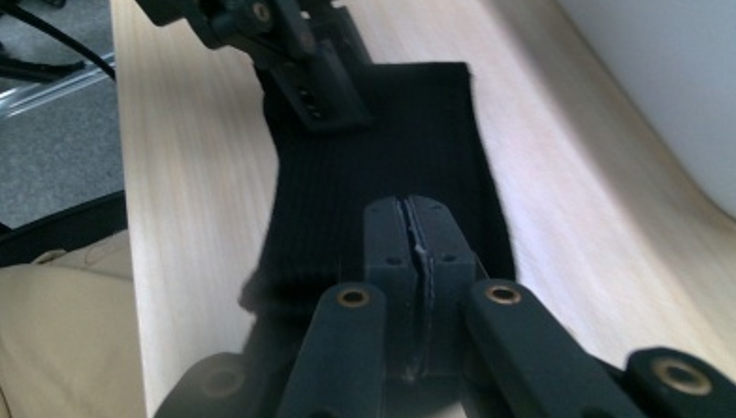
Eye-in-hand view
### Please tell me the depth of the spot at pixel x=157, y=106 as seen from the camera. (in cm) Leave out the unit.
20

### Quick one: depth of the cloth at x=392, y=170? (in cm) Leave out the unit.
16

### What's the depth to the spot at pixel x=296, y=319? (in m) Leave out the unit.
0.14

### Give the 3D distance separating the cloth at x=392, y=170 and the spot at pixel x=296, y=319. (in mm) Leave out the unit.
65

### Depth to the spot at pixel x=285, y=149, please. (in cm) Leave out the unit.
17

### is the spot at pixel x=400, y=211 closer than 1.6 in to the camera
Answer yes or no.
No.

